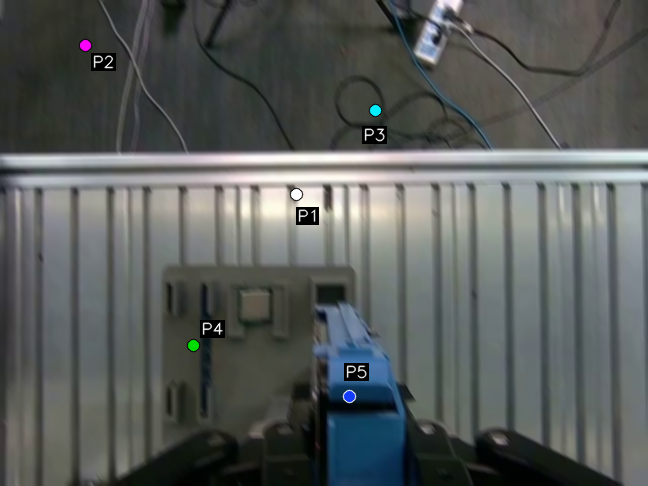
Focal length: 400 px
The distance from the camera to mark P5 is 116 millimeters.
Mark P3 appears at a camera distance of 1305 millimeters.
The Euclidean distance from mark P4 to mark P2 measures 1328 millimeters.
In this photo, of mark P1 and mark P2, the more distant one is mark P2.
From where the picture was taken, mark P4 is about 428 millimeters away.
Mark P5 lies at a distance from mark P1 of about 349 millimeters.
